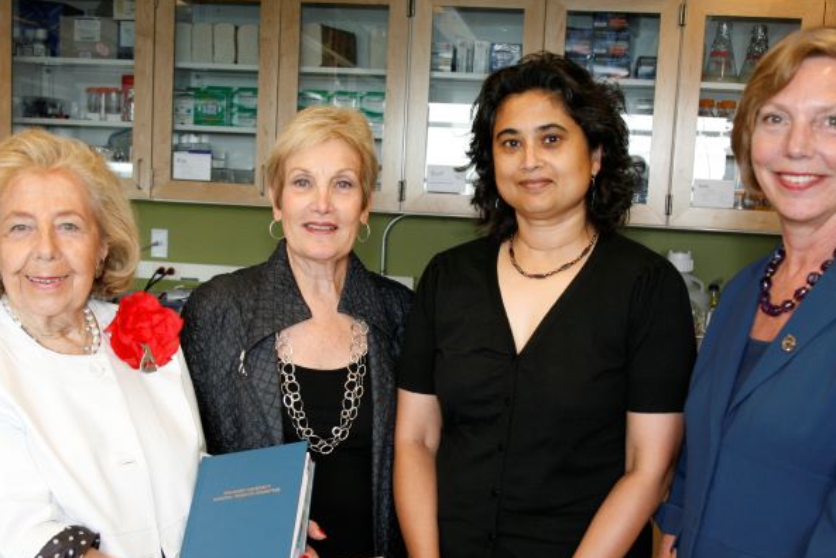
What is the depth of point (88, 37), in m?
3.996
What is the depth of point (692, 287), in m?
4.090
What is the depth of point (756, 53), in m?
3.762
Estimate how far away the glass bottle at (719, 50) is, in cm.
377.3
